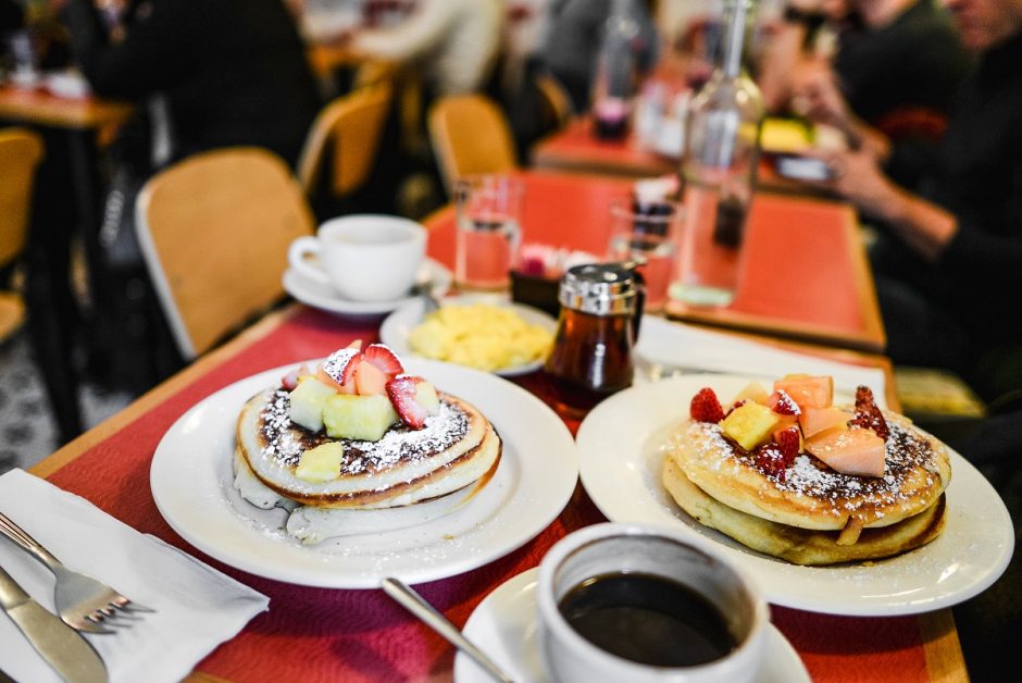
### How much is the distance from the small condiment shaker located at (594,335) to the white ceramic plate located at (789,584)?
About 24.2 centimetres.

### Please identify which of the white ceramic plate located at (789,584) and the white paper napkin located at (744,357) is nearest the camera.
Pretty sure it's the white ceramic plate.

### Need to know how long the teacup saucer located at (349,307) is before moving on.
It's about 14.2 centimetres long.

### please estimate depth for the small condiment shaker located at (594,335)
Looks like 78.5 centimetres.

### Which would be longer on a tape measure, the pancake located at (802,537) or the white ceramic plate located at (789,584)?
The white ceramic plate is physically larger.

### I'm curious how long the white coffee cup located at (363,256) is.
Approximately 11.9 centimetres.

